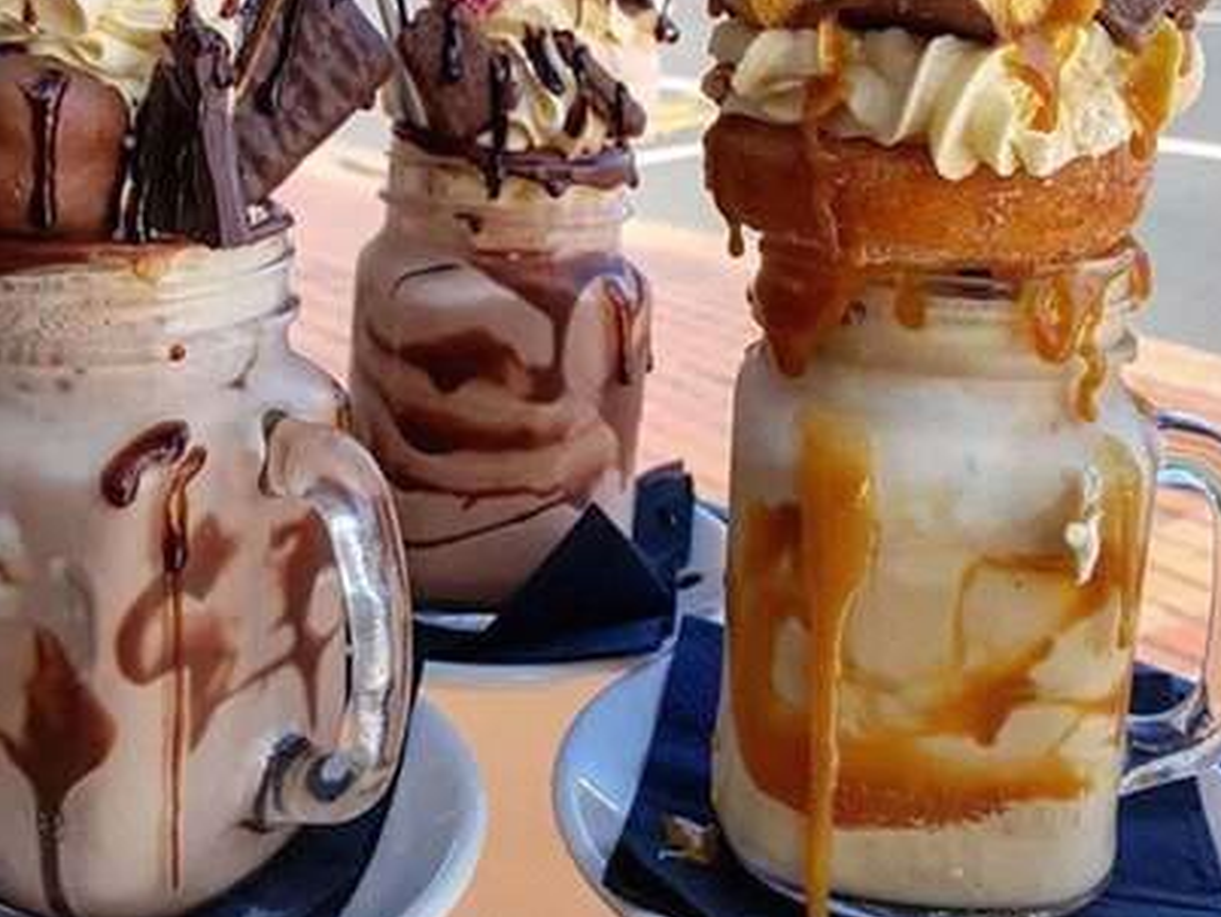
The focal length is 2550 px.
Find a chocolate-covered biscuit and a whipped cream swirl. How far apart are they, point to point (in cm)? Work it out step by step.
Chocolate-covered biscuit: at (302, 71), depth ~ 49.1 cm
Whipped cream swirl: at (943, 92), depth ~ 46.3 cm
Gap in the image plane ~ 11.9 cm
Depth gap = 49.1 - 46.3 = 2.8 cm
Straight-line distance = sqrt(gap in the image plane**2 + depth gap**2) = sqrt(11.9**2 + 2.8**2) = 12.2 cm
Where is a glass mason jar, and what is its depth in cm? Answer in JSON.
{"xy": [123, 581], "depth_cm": 47.5}
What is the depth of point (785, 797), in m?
0.503
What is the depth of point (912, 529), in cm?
48.5
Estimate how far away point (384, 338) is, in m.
0.679
